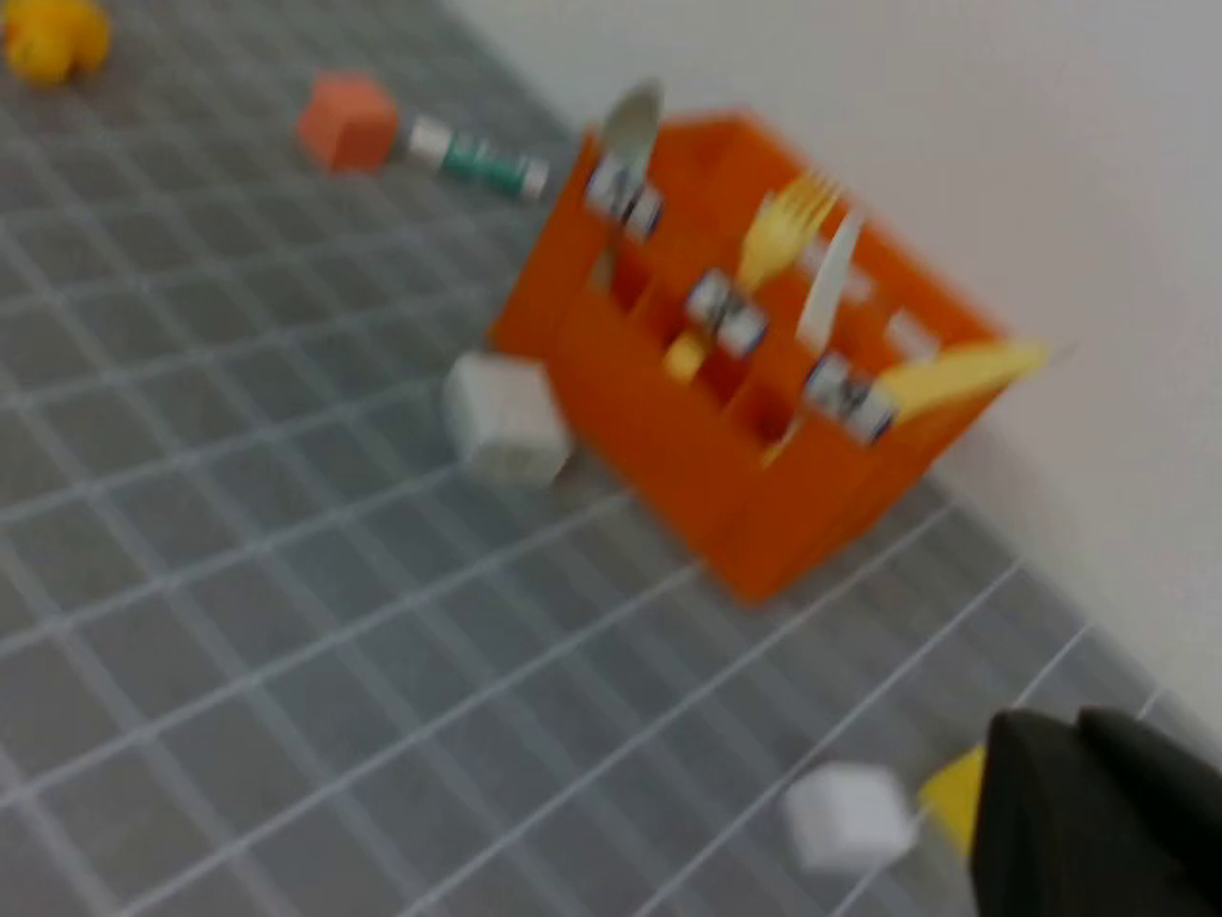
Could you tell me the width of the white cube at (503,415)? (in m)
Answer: 0.050 metres
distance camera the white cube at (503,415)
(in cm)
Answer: 51.4 centimetres
